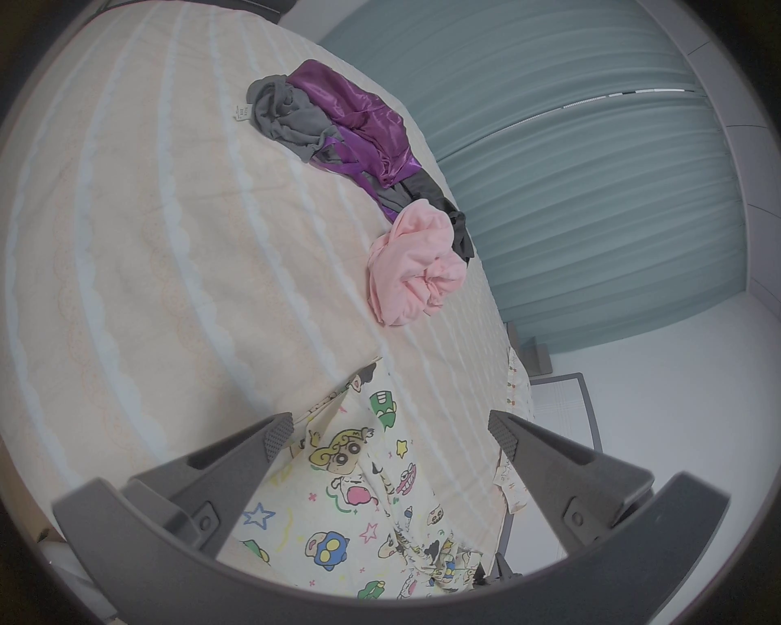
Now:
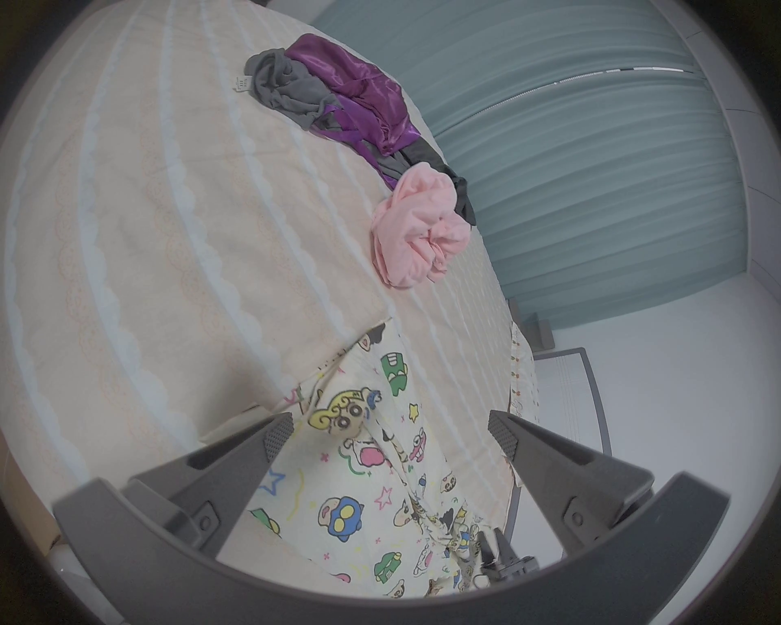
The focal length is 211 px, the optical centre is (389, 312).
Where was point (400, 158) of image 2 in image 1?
[401, 190]
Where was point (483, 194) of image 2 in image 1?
[483, 219]
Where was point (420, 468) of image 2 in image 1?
[406, 501]
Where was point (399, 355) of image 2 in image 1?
[388, 393]
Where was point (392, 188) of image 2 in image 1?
[391, 221]
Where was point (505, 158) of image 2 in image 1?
[505, 184]
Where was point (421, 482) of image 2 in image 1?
[407, 514]
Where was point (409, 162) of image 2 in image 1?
[409, 194]
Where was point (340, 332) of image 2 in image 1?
[331, 374]
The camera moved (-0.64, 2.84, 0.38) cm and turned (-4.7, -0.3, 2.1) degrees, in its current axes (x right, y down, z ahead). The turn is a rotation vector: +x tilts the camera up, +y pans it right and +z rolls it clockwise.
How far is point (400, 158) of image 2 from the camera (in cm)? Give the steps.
Same point in image 1: (401, 190)
Lens distortion: too large to triangulate
Depth by eye ≈ 35.2 cm
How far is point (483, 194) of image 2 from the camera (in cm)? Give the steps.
Same point in image 1: (483, 219)
Lens distortion: too large to triangulate
Depth by eye ≈ 118.0 cm
